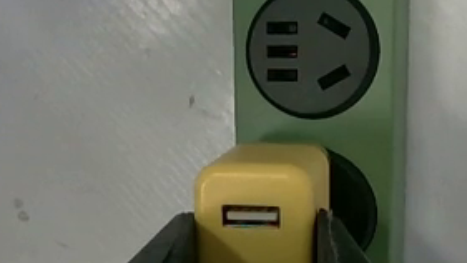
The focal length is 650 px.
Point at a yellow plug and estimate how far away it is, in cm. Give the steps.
Pixel: (261, 195)
Opposite edges: (198, 245), (313, 245)
Apparent size = 313 - 198 = 115 px
Physical size ≈ 2.3 cm
Depth = focal length * physical size / apparent size = 650 * 2.3 / 115 = 13.0 cm
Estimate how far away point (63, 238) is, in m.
0.235
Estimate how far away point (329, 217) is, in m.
0.137
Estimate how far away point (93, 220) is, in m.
0.229
